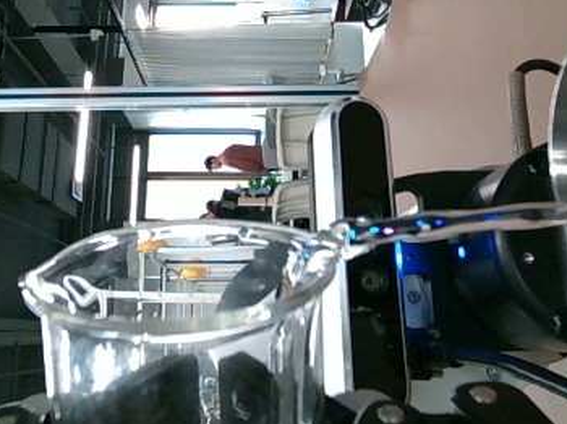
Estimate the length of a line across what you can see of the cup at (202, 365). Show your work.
Actual size ≈ 4.6 cm
Opposite edges: (46, 365), (321, 365)
Size in the image = 321 - 46 = 275 px
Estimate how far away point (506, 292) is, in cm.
21.1
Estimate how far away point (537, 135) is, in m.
0.494
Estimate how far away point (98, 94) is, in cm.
131.4
